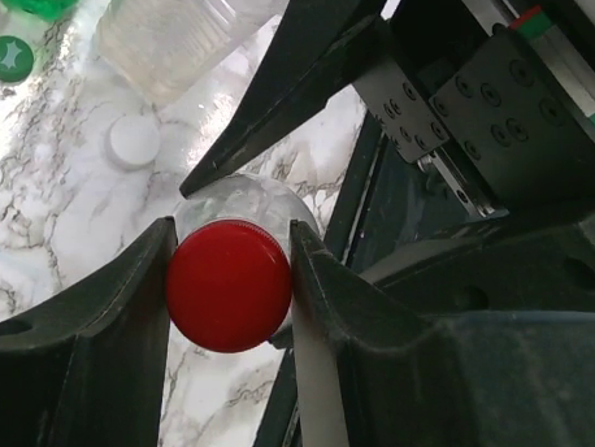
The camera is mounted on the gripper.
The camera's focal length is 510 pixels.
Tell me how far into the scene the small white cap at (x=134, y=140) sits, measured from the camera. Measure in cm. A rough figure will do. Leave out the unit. 37
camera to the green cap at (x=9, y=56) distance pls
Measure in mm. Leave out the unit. 335
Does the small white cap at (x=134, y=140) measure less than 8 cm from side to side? Yes
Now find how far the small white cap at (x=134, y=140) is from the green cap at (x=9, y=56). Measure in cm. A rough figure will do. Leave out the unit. 10
